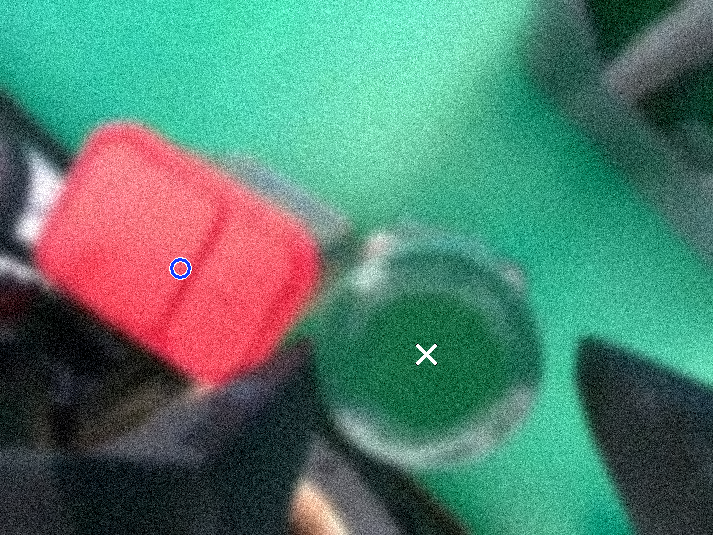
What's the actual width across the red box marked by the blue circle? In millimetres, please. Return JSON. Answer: {"estimate_mm": 67}
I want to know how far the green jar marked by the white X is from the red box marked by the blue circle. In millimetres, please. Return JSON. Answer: {"estimate_mm": 65}
